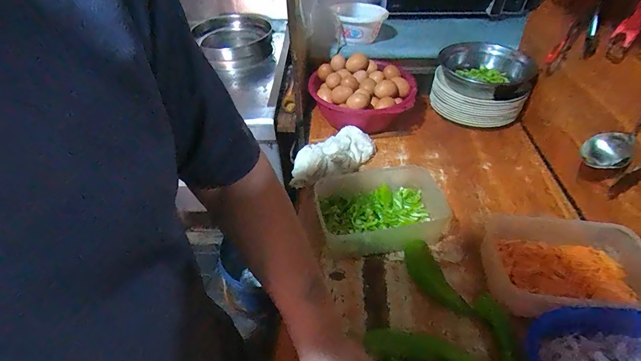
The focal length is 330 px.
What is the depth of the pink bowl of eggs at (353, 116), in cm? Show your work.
Edge pixels: (308, 92), (417, 92)
True size ≈ 26.9 cm
Size in pixels = 417 - 308 = 109 px
Depth = focal length × true size / size in pixels = 330 × 26.9 / 109 = 81.4 cm
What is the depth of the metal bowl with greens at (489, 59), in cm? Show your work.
Edge pixels: (438, 62), (537, 69)
True size ≈ 23.7 cm
Size in pixels = √((537 - 438)² + (69 - 62)²) = 99 px
Depth = focal length × true size / size in pixels = 330 × 23.7 / 99 = 79.0 cm
